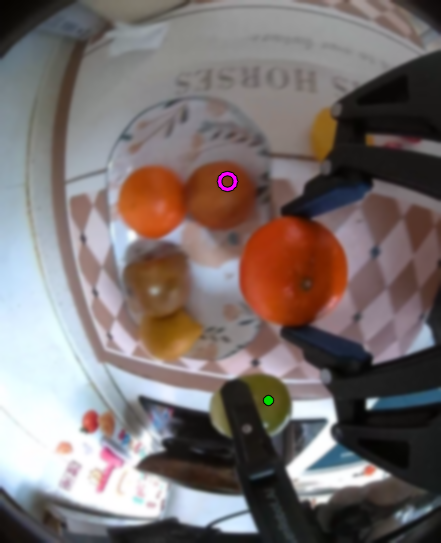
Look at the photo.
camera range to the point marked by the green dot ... 0.117 meters
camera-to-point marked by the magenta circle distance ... 0.131 meters
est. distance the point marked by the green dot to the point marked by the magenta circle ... 0.147 meters
